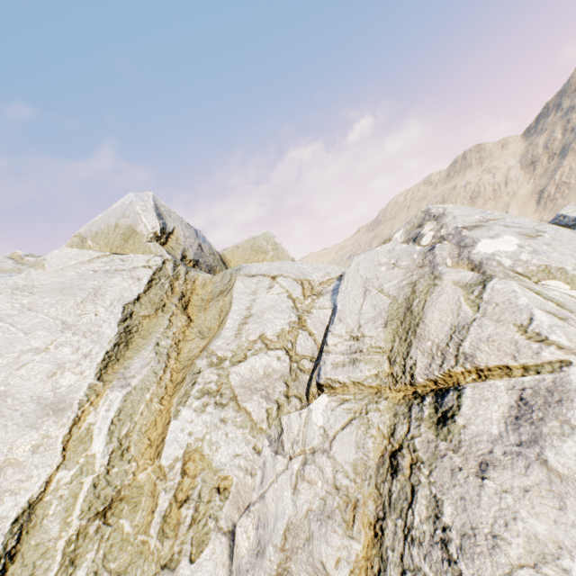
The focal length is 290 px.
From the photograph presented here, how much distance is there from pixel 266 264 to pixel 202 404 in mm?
4562

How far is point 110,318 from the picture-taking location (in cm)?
707

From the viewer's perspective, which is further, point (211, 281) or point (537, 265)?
point (211, 281)

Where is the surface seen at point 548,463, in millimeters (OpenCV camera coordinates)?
(2339, 1572, 2586)

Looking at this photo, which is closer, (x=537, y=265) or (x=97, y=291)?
(x=537, y=265)

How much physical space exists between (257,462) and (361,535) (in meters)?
2.44

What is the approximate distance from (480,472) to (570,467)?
2.44ft

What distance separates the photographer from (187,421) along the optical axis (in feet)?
19.2

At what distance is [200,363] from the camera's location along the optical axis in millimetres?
6738

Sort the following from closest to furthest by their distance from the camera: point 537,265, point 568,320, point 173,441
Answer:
point 568,320, point 537,265, point 173,441

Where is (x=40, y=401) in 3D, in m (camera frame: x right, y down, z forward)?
(-4.71, 2.17, 5.49)

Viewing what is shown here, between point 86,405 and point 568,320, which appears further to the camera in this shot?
point 86,405

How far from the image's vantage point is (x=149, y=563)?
179 inches

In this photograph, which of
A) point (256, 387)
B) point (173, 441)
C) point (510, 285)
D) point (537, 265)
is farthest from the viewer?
point (256, 387)

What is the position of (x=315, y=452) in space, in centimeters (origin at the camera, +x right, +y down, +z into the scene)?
(44, 262, 459)

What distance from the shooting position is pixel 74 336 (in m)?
6.57

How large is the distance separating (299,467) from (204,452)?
204 cm

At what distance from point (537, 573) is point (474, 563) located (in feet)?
1.63

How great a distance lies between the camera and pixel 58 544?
453cm

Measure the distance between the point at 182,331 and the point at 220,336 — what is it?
4.93ft

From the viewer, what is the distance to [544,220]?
48125mm

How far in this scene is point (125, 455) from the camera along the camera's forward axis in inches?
214

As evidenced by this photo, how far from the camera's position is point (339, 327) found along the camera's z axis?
5.70 m
